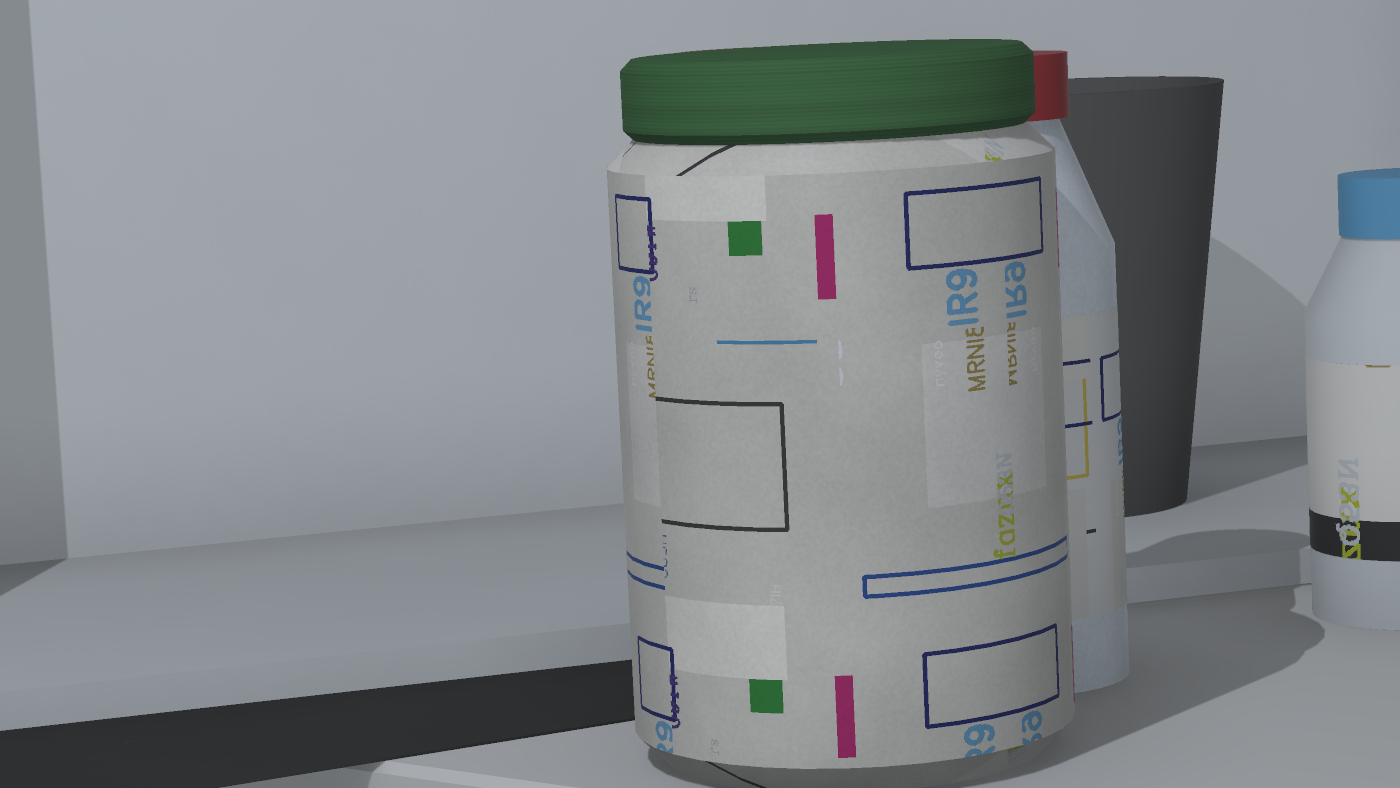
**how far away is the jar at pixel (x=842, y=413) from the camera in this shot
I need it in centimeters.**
66 centimeters

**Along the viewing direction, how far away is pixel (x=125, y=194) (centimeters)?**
91 centimeters

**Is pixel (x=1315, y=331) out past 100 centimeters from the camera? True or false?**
false

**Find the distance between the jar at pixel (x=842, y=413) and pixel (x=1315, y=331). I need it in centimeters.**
18 centimeters

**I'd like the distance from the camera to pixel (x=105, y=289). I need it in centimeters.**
91 centimeters

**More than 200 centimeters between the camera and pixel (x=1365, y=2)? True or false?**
false

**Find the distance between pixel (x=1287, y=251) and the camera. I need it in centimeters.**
102 centimeters

